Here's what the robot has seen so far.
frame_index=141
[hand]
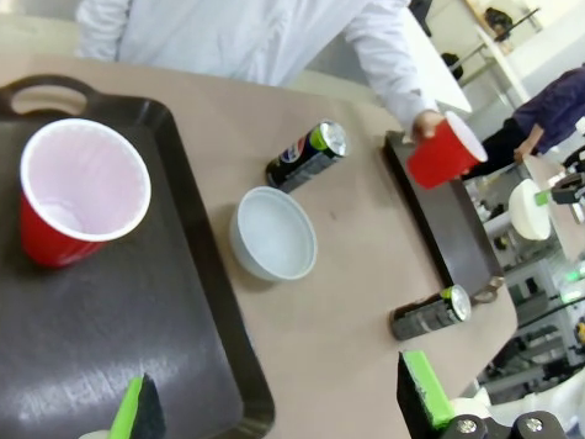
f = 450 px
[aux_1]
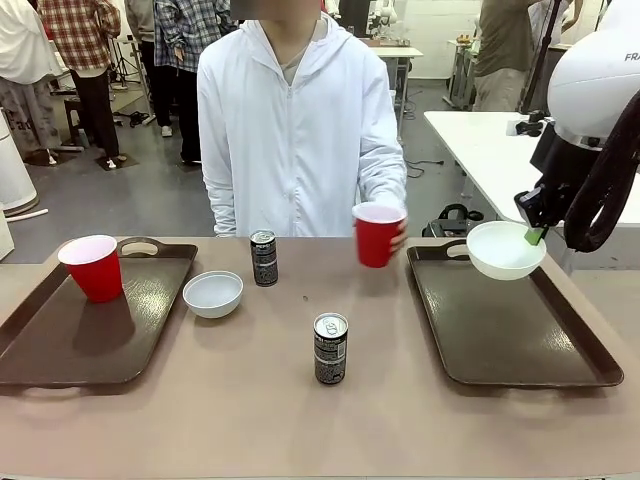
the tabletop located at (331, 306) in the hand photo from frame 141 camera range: 22.9 inches.
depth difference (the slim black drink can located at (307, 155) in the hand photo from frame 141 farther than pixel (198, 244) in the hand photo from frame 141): 3.2 inches.
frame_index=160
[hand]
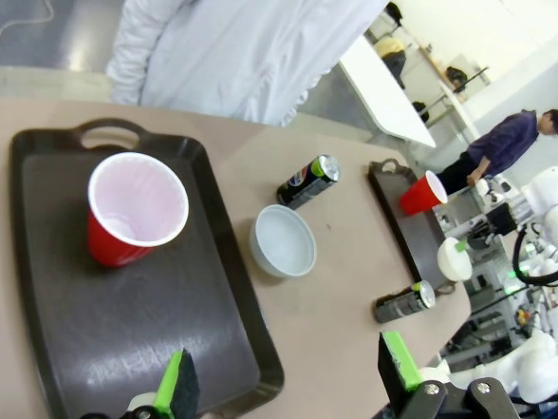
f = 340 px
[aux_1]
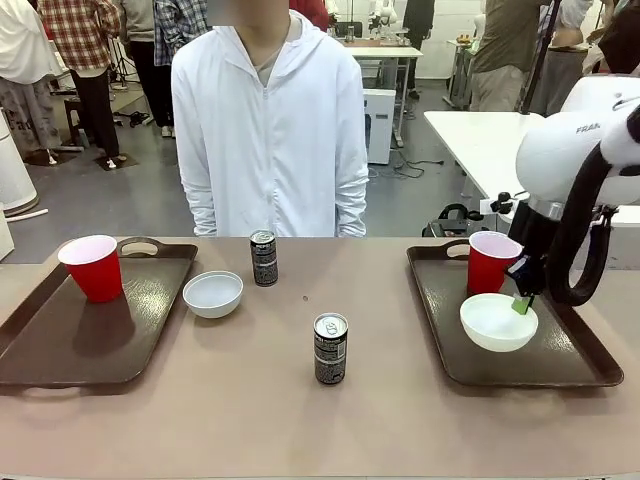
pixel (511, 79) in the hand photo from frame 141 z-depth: 128.3 inches.
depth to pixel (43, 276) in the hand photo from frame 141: 13.5 inches.
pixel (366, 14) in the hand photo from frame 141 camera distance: 27.8 inches.
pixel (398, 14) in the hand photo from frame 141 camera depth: 28.1 inches.
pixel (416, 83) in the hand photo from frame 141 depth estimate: 28.9 inches.
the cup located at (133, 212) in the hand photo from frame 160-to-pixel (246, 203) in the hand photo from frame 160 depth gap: 6.6 inches.
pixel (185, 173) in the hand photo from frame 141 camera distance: 18.9 inches.
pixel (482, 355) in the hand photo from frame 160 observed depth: 83.8 inches.
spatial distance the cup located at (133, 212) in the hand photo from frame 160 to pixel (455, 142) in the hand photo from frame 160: 155.4 inches.
